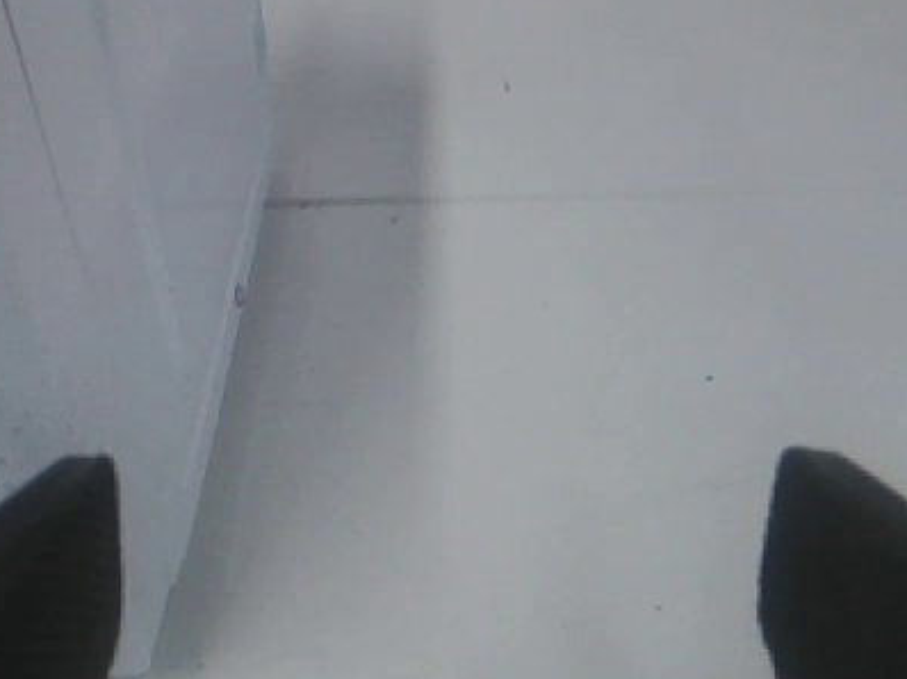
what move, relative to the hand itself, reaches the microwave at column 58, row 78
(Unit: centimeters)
Left by 8.5 cm / up by 1.3 cm / forward by 15.8 cm

